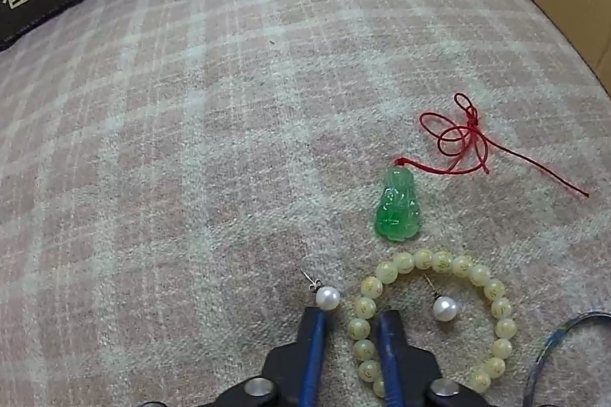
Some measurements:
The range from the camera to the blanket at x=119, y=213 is 13.0 centimeters.
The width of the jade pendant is 1.7 centimeters.
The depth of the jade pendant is 13.4 centimeters.
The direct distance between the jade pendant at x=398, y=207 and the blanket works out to 11.9 centimeters.
